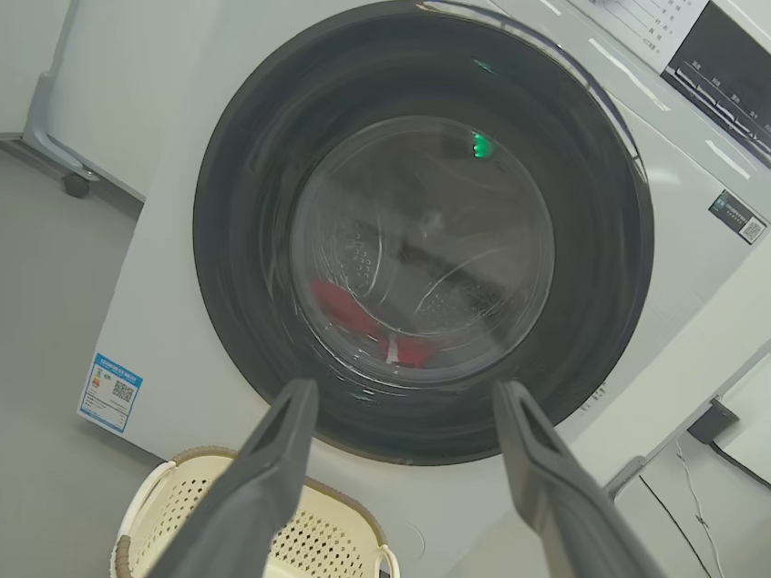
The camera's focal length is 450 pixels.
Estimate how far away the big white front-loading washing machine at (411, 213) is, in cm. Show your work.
True span ≈ 59.7 cm
Edges: (183, 98), (667, 342)
Span in the image = √((667 − 183)² + (342 − 98)²) = 542 px
Depth = focal length × true span / span in the image = 450 × 59.7 / 542 = 49.6 cm
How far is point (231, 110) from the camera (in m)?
0.43
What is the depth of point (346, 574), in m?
0.61
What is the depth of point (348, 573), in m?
0.61
